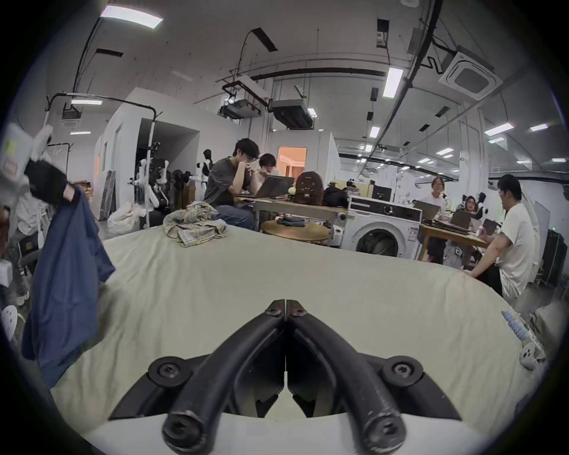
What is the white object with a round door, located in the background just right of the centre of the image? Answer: A front-loading washing machine
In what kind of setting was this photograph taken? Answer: An indoor open-plan workspace
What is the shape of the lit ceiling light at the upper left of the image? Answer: Rectangular
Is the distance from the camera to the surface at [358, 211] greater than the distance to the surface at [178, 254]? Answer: yep
